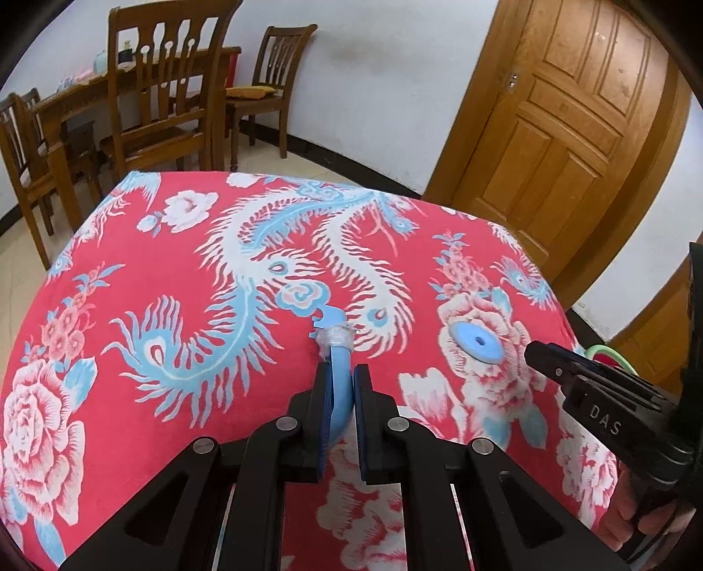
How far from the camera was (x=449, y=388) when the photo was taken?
164mm

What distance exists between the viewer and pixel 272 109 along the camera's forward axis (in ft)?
3.941

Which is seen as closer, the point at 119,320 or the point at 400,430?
the point at 400,430

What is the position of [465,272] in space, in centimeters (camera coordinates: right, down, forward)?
(11.8, -2.8, 24.9)

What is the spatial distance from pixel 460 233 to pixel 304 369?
249 mm

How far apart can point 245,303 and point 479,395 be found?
173 millimetres

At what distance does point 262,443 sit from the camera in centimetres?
6.5

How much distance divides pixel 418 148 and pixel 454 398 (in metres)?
1.315

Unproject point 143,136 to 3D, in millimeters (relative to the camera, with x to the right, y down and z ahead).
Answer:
(-651, -527, 566)

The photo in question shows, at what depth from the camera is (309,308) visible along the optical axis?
7.15 inches

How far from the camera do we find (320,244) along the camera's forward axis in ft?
0.738

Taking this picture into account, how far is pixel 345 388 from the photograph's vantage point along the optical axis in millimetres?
110

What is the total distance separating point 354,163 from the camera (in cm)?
141.1

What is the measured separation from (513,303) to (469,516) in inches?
9.47

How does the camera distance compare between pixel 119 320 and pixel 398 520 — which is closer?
pixel 398 520

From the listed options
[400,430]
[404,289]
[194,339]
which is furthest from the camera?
[404,289]

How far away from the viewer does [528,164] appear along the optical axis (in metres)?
1.024
